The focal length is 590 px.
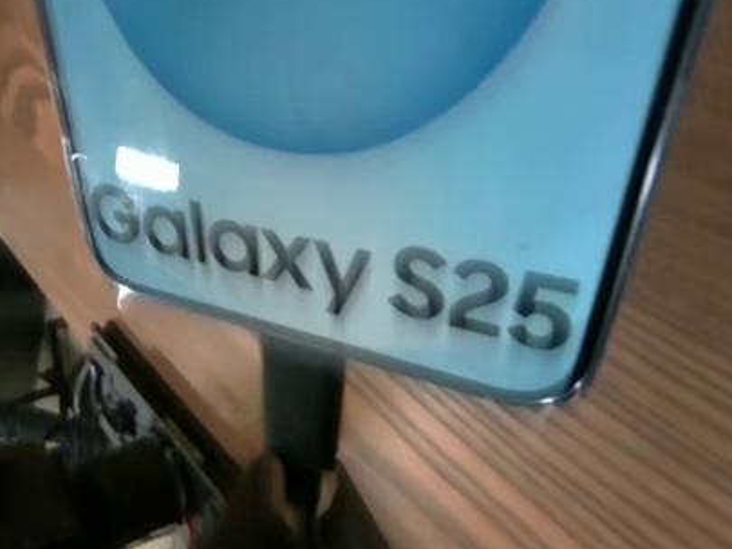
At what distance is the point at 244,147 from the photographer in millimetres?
65

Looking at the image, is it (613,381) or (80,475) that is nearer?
(613,381)

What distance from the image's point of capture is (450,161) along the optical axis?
0.190 feet

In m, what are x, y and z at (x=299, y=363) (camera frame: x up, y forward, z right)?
(-0.013, 0.082, -0.010)

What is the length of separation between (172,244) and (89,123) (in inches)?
0.72

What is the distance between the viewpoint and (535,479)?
25.0cm

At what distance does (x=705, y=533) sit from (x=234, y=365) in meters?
0.258

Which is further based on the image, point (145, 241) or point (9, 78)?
point (9, 78)

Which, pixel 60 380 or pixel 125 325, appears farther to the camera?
pixel 60 380

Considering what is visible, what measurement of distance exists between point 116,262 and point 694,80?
0.619 ft

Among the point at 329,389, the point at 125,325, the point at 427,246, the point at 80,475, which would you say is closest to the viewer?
the point at 427,246

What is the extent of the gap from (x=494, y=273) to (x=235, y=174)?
31mm

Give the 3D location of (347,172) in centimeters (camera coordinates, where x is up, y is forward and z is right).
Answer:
(1.1, 6.2, -0.2)

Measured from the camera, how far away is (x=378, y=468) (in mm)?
305

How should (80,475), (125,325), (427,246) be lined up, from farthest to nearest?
(125,325), (80,475), (427,246)

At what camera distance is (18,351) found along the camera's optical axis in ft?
7.863

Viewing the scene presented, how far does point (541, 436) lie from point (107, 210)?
0.212m

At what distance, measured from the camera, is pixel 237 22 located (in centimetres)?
6.0

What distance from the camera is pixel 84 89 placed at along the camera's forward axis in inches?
2.69

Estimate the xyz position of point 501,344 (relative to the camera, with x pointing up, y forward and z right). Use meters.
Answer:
(-0.007, 0.063, 0.014)

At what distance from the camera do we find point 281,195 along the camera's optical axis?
0.220ft

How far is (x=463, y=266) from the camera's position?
0.062 meters

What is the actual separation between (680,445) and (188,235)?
0.658 ft
